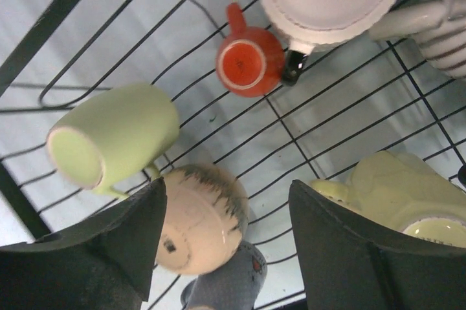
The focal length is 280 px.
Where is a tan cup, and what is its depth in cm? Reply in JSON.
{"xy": [202, 219], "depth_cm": 22.5}
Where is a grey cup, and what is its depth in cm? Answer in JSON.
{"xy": [232, 284], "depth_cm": 26.3}
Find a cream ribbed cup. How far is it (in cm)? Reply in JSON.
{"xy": [458, 32], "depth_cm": 17.0}
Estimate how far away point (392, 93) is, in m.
0.262
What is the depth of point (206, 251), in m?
0.228
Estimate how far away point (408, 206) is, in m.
0.165
